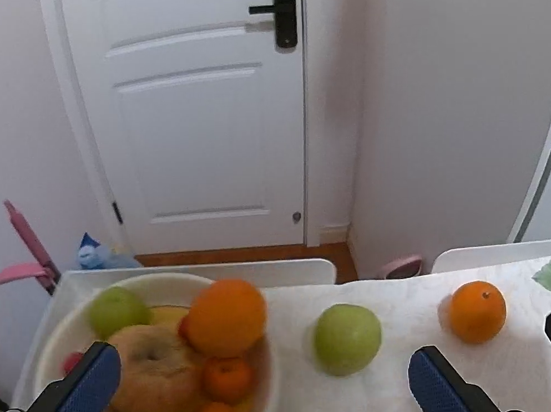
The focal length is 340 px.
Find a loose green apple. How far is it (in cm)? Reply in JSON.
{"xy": [347, 339], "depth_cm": 23.5}
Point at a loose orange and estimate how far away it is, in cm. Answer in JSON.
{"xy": [478, 312], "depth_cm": 24.5}
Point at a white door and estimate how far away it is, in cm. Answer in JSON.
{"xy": [186, 76], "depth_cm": 95.1}
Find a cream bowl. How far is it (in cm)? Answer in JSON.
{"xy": [263, 408], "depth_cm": 21.1}
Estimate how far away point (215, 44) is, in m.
0.886
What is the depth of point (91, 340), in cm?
27.6
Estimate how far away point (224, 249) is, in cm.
146.3
